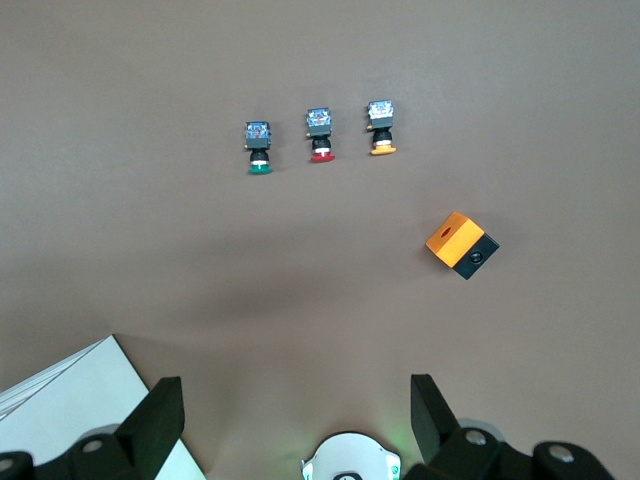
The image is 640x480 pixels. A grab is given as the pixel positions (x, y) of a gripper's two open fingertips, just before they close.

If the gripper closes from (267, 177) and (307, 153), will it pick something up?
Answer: No

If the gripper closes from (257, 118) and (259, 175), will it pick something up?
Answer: Yes

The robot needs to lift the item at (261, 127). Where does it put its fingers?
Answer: [[242, 147], [278, 147]]

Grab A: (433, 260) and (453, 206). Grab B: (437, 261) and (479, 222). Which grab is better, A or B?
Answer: B

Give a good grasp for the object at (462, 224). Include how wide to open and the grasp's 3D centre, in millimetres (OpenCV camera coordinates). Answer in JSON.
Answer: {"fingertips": [[441, 266], [485, 226]], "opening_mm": 89, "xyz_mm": [219, 8, 601]}

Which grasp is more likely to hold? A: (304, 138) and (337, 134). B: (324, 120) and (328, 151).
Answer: A

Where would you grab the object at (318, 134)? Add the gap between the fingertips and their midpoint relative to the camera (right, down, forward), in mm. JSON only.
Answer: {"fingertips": [[304, 138], [338, 134]], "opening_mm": 54, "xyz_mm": [-2, -165, 609]}

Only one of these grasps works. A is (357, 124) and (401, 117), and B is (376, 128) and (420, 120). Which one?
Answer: A

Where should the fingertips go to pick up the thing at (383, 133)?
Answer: [[362, 130], [397, 126]]

